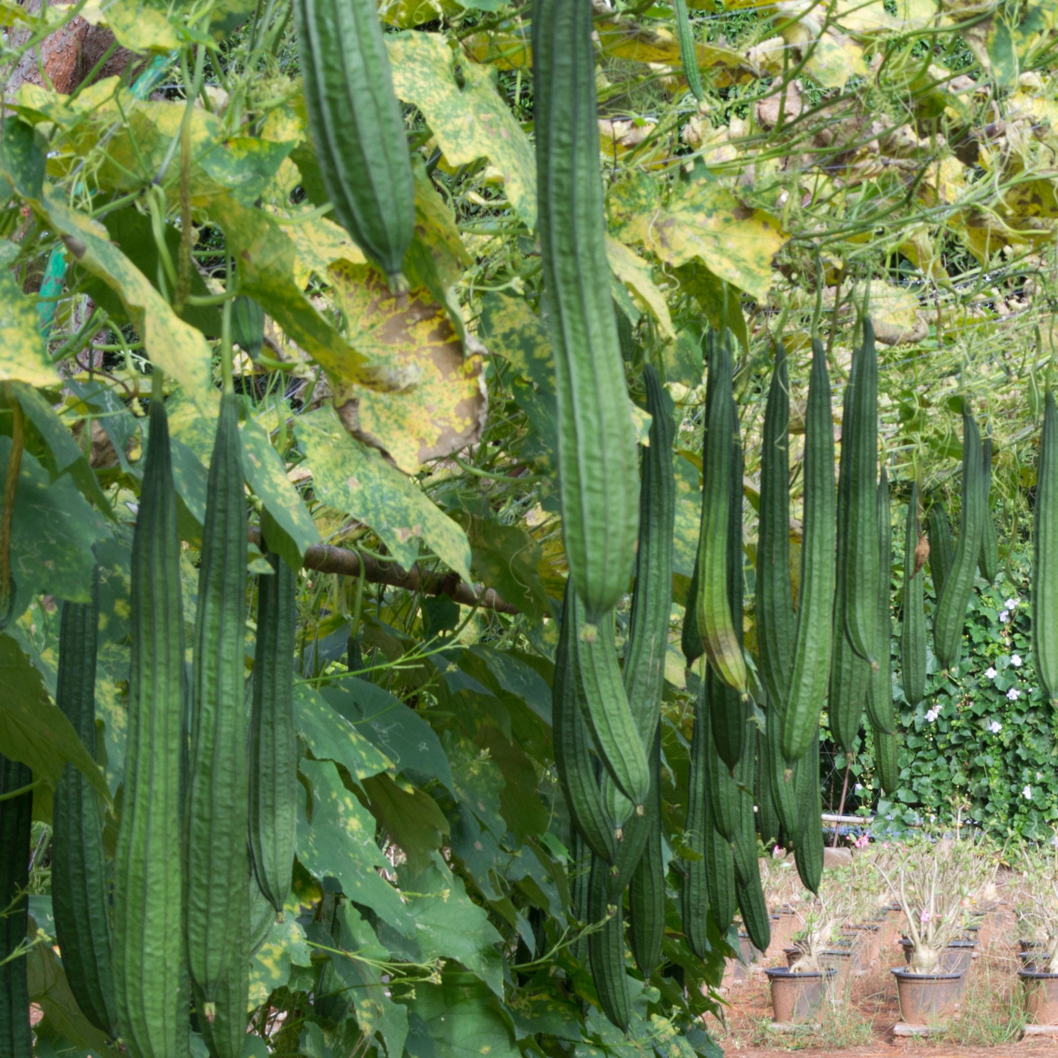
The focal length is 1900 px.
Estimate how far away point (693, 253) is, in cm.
168.6
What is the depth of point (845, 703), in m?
1.915
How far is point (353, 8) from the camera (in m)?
1.074
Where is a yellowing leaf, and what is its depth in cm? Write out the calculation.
Position in the image: (419, 365)
Edges: (362, 267), (442, 454)
Size in pixels = sqrt((442 - 362)**2 + (454 - 267)**2) = 203 px
Physical size ~ 15.1 cm
Depth = focal length * physical size / size in pixels = 1900 * 15.1 / 203 = 141.3 cm
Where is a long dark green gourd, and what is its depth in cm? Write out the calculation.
Position in the image: (220, 723)
Edges: (207, 1015), (228, 389)
Size in pixels = sqrt((228 - 207)**2 + (1015 - 389)**2) = 626 px
Physical size ~ 41.0 cm
Depth = focal length * physical size / size in pixels = 1900 * 41.0 / 626 = 124.4 cm
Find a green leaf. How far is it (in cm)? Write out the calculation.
Position in the image: (135, 296)
Edges: (44, 186), (211, 391)
Size in pixels = sqrt((211 - 44)**2 + (391 - 186)**2) = 264 px
Physical size ~ 16.2 cm
Depth = focal length * physical size / size in pixels = 1900 * 16.2 / 264 = 116.6 cm
